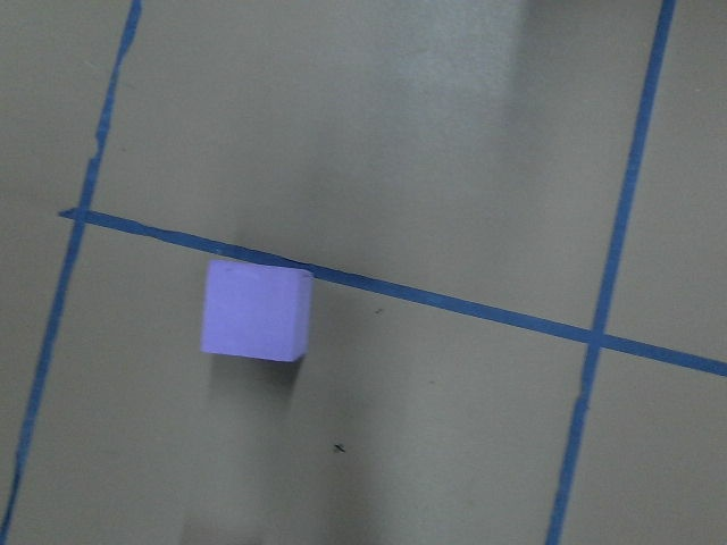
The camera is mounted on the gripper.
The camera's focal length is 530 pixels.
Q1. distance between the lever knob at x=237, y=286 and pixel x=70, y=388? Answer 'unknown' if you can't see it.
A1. unknown

Q2. how far away is pixel x=372, y=258 from the camera in this shot
A2. ~39.4 cm

Q3. depth from camera for pixel x=210, y=342
A3. ~33.7 cm

